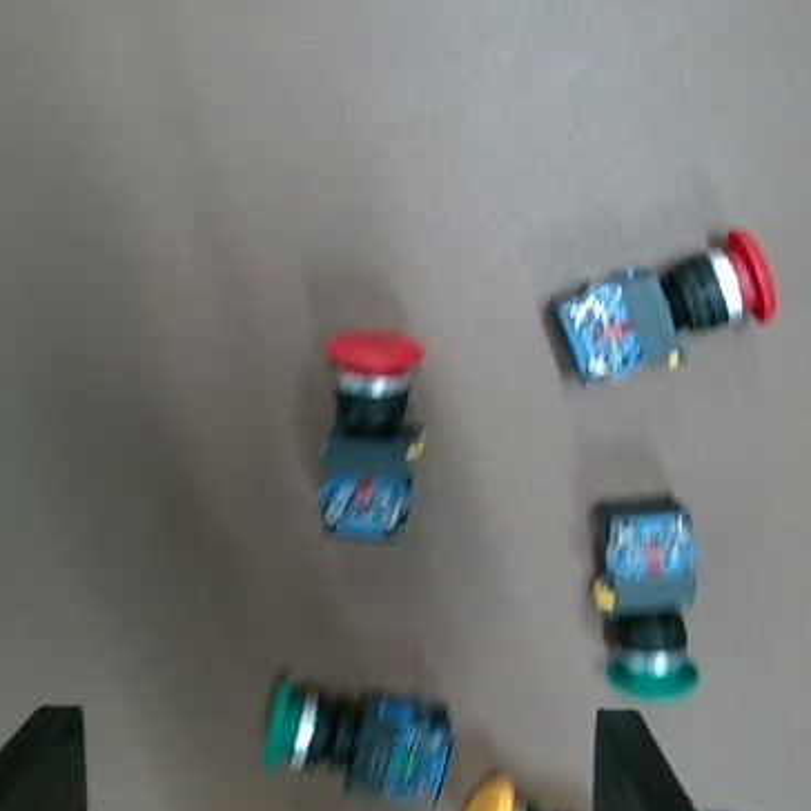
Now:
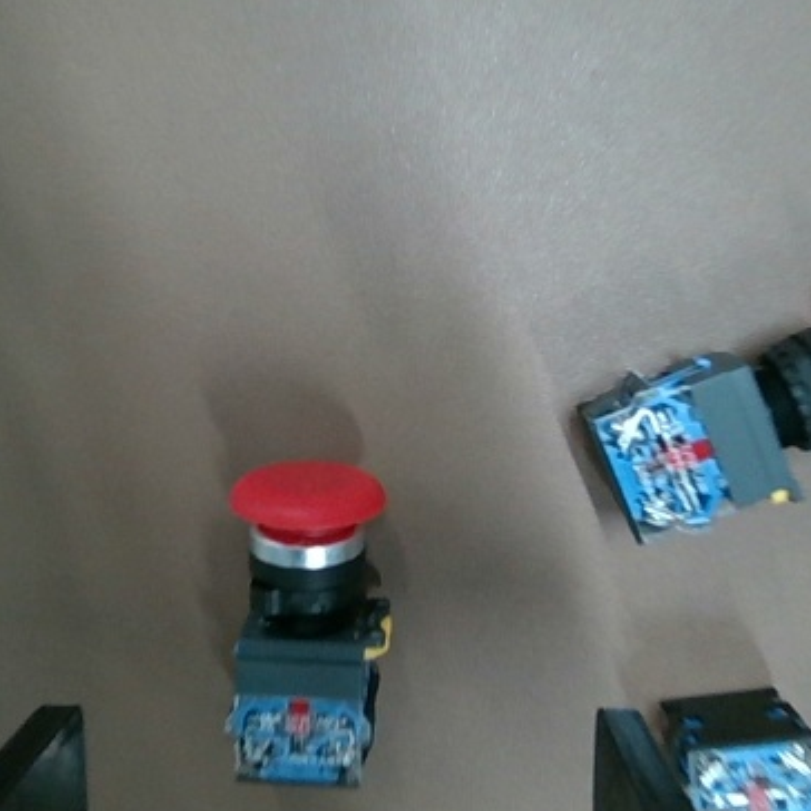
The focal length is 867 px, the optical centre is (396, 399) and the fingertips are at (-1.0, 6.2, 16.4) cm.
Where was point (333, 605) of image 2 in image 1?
[387, 419]
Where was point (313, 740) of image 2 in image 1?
[370, 510]
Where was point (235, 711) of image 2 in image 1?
[323, 487]
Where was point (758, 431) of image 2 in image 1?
[661, 318]
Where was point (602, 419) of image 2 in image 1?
[564, 308]
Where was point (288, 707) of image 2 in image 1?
[358, 483]
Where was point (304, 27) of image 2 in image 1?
[382, 44]
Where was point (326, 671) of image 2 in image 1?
[383, 464]
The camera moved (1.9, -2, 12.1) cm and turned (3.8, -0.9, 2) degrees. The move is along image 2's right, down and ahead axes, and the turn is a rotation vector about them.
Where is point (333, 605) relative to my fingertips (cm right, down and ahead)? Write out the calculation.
Match in image 1: (387, 419)
Lens distortion: small
Without the rotation = (387, 419) rotated by (-3.8, 0.9, -2) degrees = (402, 477)
Shift in y = 477 − 605 = -128 px
Pixels from centre = 477 − 399 = 78 px
Depth = (focal length × move down − pixels from centre × move ahead) / shift = (867 × (-2) − 78 × 12.1) / (-128) = (-1734 − 943.8) / (-128) = -2677.8 / (-128) = 20.9 cm
Right of the camera = (x − centre x) × depth / focal length = (333 − 396) × 20.9 / 867 = -1.5 cm
Down from the camera = (y − centre y) × depth / focal length = (605 − 399) × 20.9 / 867 = 5.0 cm
Offset = (right, down, depth) − fingertips = (-1.5, 5.0, 20.9) − (-1.0, 6.2, 16.4) = (-0.5, -1.2, 4.5) cm
Is that point where the fingertips would close? no
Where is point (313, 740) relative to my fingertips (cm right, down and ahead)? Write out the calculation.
Match in image 1: (370, 510)
Lens distortion: small
Without the rotation = (370, 510) rotated by (-3.8, 0.9, -2) degrees = (388, 570)
Shift in y = 570 − 740 = -170 px
Pixels from centre = 570 − 399 = 171 px
Depth = (focal length × move down − pixels from centre × move ahead) / shift = (867 × (-2) − 171 × 12.1) / (-170) = (-1734 − 2069.1) / (-170) = -3803.1 / (-170) = 22.4 cm
Right of the camera = (x − centre x) × depth / focal length = (313 − 396) × 22.4 / 867 = -2.1 cm
Down from the camera = (y − centre y) × depth / focal length = (740 − 399) × 22.4 / 867 = 8.8 cm
Offset = (right, down, depth) − fingertips = (-2.1, 8.8, 22.4) − (-1.0, 6.2, 16.4) = (-1.1, 2.6, 6.0) cm
Is that point where the fingertips would close? no
